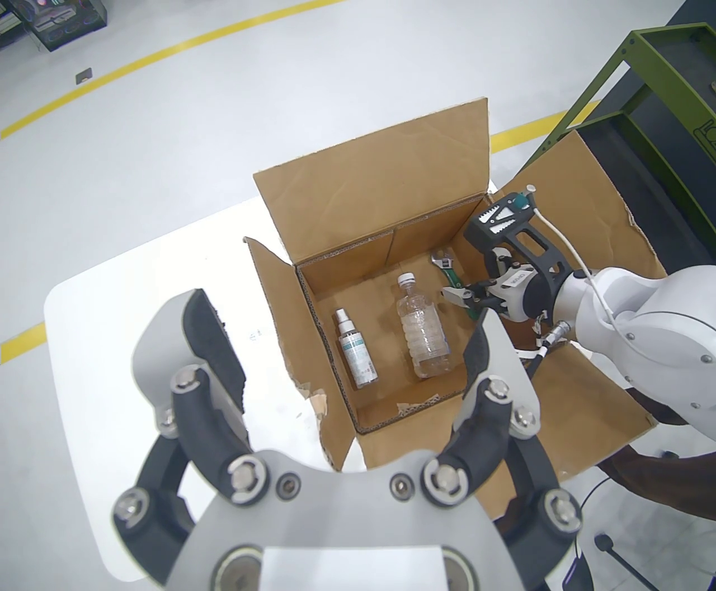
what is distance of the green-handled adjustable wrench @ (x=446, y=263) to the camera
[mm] It's about 523 millimetres away.
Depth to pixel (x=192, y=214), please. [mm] Close to 1236 millimetres.
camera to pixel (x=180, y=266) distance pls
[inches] It's 21.3 inches away.
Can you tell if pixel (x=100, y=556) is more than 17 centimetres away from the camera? Yes
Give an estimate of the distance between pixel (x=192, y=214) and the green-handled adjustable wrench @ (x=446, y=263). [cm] About 121.7 centimetres, straight-line.
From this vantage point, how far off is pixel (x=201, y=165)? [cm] I'd estimate 129.6 centimetres.
